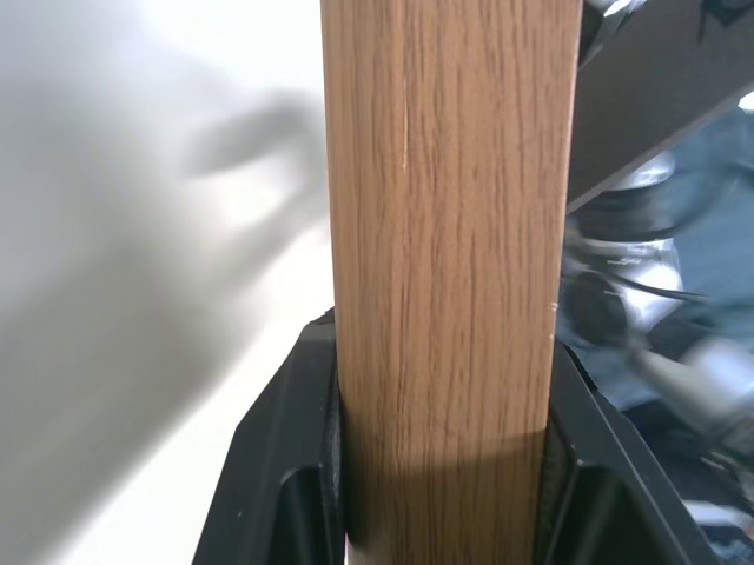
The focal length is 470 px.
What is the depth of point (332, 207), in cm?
6.4
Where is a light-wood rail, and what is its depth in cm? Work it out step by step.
Position in the image: (448, 270)
Endpoints: (333, 282), (557, 282)
Span in pixels = 557 - 333 = 224 px
Physical span ~ 2.9 cm
Distance = focal length * physical span / span in pixels = 470 * 2.9 / 224 = 6.1 cm
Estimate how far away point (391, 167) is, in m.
0.055
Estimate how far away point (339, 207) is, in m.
0.062
